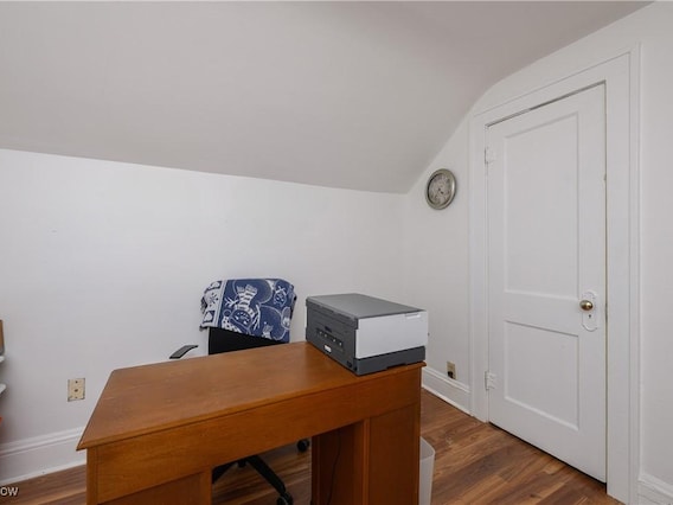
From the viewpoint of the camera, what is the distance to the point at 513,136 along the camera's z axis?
198 centimetres

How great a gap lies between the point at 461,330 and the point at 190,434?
203 cm

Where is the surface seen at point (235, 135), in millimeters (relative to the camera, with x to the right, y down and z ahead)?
(-645, -741, 1875)

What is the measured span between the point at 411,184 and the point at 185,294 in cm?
211

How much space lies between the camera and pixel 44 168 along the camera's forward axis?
161cm

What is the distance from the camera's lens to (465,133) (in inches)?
90.3

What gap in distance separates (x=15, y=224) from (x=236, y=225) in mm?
1138

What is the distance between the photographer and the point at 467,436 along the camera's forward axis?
77.5 inches

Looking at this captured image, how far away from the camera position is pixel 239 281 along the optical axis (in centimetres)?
188

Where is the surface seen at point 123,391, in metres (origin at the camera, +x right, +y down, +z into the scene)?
(-0.72, 0.47, 0.99)

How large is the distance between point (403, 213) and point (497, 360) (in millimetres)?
1472

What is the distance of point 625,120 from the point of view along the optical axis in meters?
1.50

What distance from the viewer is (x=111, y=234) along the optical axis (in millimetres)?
1757

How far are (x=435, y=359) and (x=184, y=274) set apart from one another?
2096mm

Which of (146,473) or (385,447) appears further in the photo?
(385,447)

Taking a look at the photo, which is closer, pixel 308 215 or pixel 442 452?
pixel 442 452

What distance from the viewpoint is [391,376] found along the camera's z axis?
1189mm

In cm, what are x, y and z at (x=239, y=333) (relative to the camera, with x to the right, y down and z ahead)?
(-57, 48, 174)

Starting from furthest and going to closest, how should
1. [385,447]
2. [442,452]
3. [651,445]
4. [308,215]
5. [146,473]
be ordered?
1. [308,215]
2. [442,452]
3. [651,445]
4. [385,447]
5. [146,473]

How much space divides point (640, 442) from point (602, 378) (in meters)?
0.29

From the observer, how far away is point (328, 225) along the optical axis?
2513mm

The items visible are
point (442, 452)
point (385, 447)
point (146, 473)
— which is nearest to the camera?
point (146, 473)

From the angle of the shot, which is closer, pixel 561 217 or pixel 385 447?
pixel 385 447
